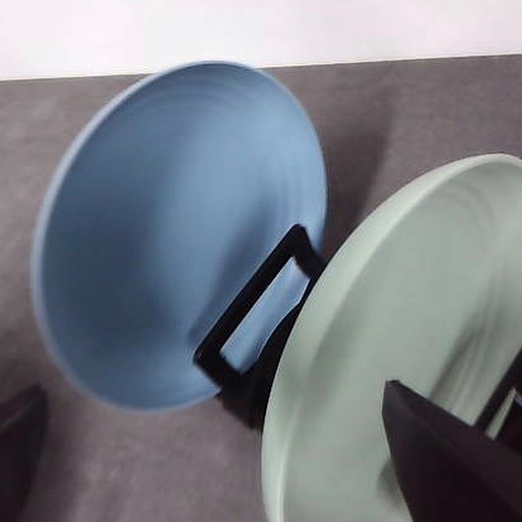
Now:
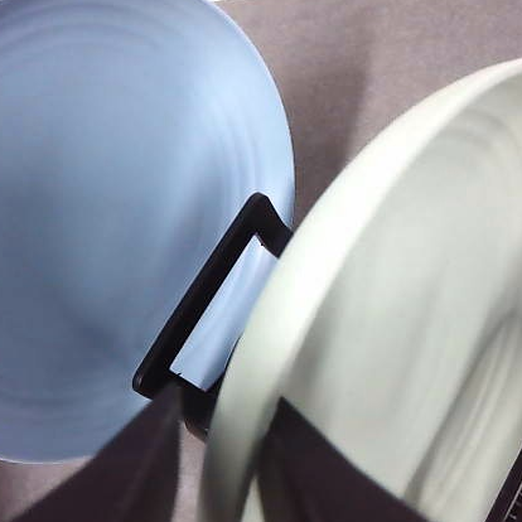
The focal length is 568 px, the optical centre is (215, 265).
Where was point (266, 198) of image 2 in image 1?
[303, 229]
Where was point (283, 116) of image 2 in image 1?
[321, 168]
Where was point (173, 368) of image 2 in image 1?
[221, 353]
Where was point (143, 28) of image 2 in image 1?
[231, 99]
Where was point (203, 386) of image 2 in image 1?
[240, 371]
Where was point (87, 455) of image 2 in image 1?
[149, 408]
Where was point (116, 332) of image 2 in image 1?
[180, 319]
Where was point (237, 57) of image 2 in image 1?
[294, 123]
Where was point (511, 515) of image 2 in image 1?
hidden
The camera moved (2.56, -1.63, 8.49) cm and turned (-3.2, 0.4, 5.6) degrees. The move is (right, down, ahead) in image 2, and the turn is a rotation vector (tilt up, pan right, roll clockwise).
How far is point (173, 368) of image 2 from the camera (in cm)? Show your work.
In image 1: (221, 353)
Lens distortion: small
With the camera's turn undone = (221, 353) rotated by (3.2, -0.4, -5.6) degrees = (224, 320)
Shift in x = 224 - 173 = 51 px
Pixels from centre = 224 - 215 = 9 px
Depth = (focal length * move right - pixels from centre * move ahead) / shift = (568 * 2.56 - 9 * 8.49) / 51 = (1454.08 - 76.41) / 51 = 1377.67 / 51 = 27.0 cm
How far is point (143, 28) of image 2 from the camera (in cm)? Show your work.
In image 1: (231, 99)
Lens distortion: small
With the camera's turn undone = (231, 99) rotated by (3.2, -0.4, -5.6) degrees = (209, 63)
Shift in x = 209 - 143 = 66 px
Pixels from centre = 209 - 215 = -6 px
Depth = (focal length * move right - pixels from centre * move ahead) / shift = (568 * 2.56 - (-6) * 8.49) / 66 = (1454.08 - (-50.94)) / 66 = 1505.02 / 66 = 22.8 cm
